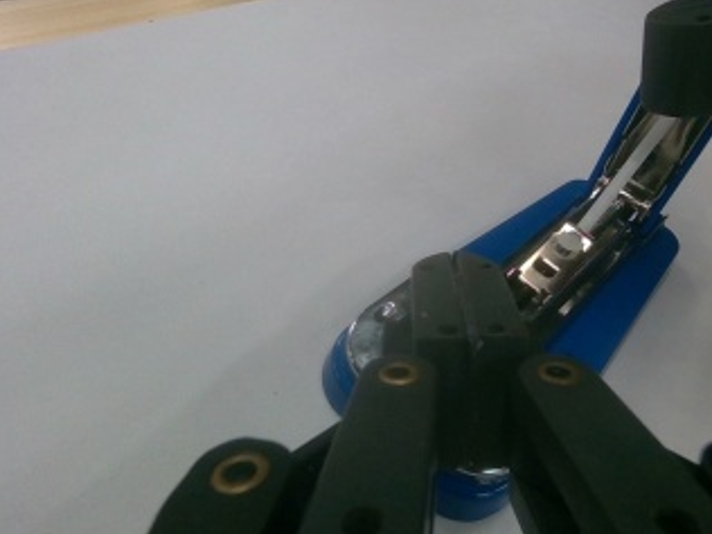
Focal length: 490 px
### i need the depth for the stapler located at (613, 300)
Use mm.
Roughly 145mm.

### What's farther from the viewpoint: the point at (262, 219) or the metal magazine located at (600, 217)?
The point at (262, 219) is the farther one.

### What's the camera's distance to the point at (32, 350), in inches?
Depth: 5.2in.

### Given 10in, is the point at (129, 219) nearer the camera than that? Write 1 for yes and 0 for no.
1

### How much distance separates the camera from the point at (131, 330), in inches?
Maybe 5.4in.

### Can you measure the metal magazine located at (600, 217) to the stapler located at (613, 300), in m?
~0.026m

